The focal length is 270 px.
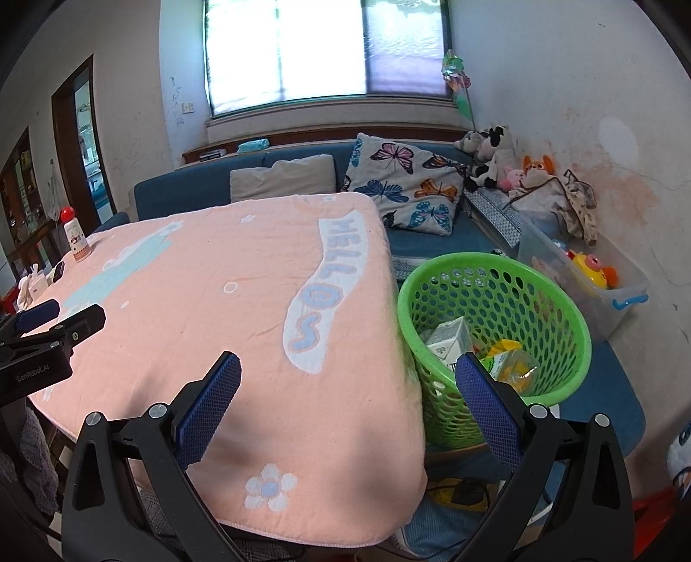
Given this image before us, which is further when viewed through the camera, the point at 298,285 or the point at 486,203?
the point at 486,203

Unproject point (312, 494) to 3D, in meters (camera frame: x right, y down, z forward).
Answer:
(-0.028, 0.170, 0.157)

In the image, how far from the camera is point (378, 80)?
1654mm

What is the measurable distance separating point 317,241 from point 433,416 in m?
0.35

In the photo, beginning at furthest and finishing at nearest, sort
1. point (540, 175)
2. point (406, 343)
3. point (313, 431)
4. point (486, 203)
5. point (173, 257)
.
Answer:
1. point (486, 203)
2. point (540, 175)
3. point (173, 257)
4. point (406, 343)
5. point (313, 431)

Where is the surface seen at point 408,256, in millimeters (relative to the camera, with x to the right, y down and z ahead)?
(231, -85, 997)

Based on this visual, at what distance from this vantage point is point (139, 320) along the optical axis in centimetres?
32.2

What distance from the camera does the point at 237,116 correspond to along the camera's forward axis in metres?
1.74

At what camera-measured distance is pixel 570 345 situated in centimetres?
25.9

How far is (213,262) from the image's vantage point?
0.45m

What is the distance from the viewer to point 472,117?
1.32 meters

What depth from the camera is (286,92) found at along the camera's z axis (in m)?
1.72

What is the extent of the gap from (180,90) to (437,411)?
7.511 ft

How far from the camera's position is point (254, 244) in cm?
49.5

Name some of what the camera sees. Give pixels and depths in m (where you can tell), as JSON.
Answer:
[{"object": "yellow-green carton", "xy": [502, 357], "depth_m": 0.250}, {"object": "clear storage bin", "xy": [605, 276]}, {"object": "green mesh basket", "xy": [557, 302]}, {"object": "white carton", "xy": [447, 340], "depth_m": 0.267}]

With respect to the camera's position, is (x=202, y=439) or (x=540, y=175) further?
(x=540, y=175)

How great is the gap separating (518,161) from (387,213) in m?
0.73

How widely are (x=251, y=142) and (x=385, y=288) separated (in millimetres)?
1509
